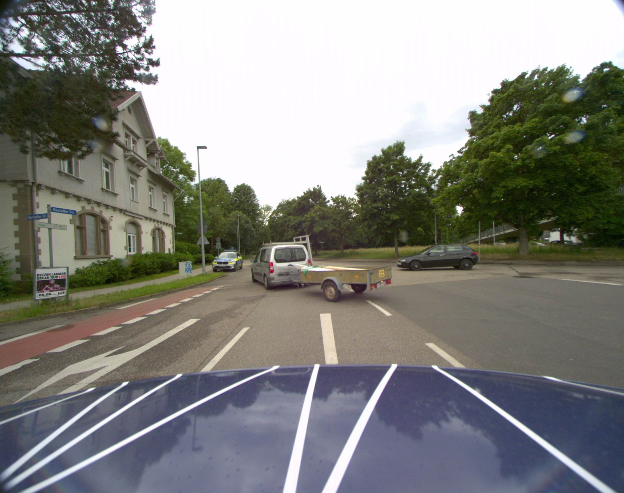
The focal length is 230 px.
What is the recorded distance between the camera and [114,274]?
1204cm

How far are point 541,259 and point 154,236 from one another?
32136 millimetres

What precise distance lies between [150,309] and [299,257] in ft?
17.6

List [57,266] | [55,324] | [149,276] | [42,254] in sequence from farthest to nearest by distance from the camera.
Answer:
[149,276] > [57,266] > [42,254] > [55,324]

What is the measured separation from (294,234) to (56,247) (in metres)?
33.7

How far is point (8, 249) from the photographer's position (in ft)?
32.5

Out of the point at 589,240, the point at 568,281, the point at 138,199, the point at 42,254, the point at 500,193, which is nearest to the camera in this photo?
the point at 568,281

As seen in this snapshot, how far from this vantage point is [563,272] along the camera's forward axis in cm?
1097

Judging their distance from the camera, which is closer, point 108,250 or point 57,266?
point 57,266

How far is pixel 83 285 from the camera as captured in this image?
35.7 ft

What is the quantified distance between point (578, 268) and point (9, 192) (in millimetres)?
28150

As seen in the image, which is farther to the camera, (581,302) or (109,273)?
(109,273)

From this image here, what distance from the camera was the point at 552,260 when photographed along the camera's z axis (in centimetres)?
1620

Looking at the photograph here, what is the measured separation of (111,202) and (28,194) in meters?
5.48

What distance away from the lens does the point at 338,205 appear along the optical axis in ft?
104

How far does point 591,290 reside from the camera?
6.78 metres

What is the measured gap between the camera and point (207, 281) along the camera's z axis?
42.8 feet

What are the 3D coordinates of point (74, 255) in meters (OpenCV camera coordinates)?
(-12.42, 0.50, 12.32)

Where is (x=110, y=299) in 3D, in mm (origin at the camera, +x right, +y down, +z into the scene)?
(-7205, 1917, 8383)

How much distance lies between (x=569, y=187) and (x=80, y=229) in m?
29.2

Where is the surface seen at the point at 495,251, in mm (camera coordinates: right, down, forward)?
(18367, 508, 22402)

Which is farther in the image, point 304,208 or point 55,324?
point 304,208

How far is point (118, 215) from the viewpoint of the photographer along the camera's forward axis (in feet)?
53.4
